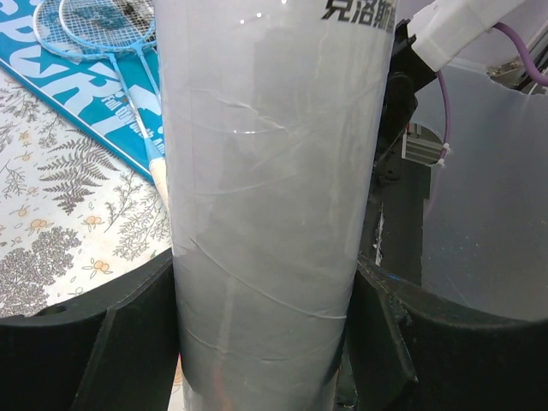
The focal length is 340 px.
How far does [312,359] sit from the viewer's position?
0.098 meters

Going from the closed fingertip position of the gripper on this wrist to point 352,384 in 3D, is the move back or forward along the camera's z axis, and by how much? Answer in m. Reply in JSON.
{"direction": "forward", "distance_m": 0.175}

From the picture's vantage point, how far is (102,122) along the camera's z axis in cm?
46.4

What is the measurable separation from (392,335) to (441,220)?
0.421 meters

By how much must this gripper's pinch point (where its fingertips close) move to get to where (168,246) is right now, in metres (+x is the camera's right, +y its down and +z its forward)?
(-0.112, 0.025, 0.237)

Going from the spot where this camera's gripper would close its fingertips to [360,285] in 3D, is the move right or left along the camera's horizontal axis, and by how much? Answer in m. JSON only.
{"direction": "right", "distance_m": 0.031}

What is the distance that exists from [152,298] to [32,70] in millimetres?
575

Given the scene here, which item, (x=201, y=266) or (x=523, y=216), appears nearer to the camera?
(x=201, y=266)

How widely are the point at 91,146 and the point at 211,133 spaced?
445 millimetres

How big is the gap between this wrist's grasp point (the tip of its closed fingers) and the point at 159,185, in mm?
277

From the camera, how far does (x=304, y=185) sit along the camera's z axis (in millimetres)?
79

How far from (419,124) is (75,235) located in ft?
1.747

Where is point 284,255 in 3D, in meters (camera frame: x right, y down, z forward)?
(0.004, 0.012, 0.084)

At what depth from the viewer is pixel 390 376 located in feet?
0.274

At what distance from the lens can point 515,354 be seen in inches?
1.82

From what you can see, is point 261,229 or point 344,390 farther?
point 344,390

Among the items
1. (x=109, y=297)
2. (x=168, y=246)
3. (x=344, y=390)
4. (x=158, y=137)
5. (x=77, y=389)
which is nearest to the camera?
(x=77, y=389)

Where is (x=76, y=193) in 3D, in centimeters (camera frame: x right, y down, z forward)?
(-23.6, -1.9, 41.2)

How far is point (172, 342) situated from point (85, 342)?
2.37 inches

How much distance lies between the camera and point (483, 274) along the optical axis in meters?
0.410

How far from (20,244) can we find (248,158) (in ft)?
1.313

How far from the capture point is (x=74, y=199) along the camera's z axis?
0.406 meters

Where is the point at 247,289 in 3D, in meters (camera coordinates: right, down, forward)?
(-0.005, 0.021, 0.087)

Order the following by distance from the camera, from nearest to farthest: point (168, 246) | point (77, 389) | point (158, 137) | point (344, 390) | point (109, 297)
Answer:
point (77, 389)
point (109, 297)
point (344, 390)
point (168, 246)
point (158, 137)

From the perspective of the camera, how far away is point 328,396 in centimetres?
11.3

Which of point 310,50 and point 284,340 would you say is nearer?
point 310,50

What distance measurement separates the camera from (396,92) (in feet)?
1.405
